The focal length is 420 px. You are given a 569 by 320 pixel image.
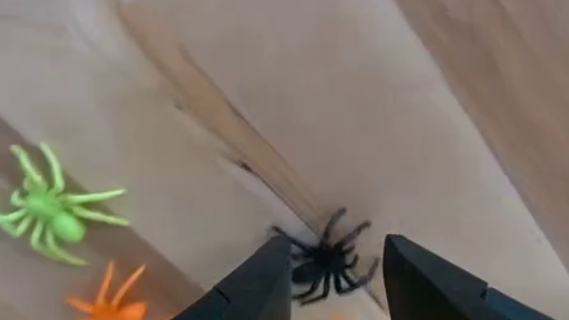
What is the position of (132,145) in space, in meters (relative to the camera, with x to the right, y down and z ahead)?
(-0.037, -0.004, 0.105)

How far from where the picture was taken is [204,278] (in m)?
0.12

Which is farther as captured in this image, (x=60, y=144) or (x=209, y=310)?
(x=60, y=144)

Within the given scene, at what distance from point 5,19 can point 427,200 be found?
0.361 feet

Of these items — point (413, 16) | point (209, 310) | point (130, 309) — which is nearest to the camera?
point (209, 310)

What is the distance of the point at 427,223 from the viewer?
0.12 m

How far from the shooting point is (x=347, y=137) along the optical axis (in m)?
0.11

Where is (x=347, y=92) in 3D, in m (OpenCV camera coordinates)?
(0.016, -0.016, 0.102)

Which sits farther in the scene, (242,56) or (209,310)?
(242,56)

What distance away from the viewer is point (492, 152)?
109 mm

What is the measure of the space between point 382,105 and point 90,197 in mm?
78

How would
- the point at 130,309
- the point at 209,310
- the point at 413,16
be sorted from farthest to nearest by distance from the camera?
the point at 130,309 → the point at 413,16 → the point at 209,310

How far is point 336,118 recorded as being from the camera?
0.343 feet

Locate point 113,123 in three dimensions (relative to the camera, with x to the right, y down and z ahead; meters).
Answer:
(-0.041, -0.009, 0.103)

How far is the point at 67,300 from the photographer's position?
0.12 meters

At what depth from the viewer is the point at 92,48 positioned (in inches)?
3.80

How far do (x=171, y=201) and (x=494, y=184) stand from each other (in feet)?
0.29

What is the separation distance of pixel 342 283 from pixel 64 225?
7.8cm

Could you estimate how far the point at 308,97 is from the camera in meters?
0.10

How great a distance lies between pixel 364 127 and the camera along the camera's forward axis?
10.6 centimetres

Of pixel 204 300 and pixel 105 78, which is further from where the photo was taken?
pixel 105 78

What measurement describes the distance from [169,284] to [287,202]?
4.2 centimetres

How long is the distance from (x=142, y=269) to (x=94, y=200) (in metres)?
0.02
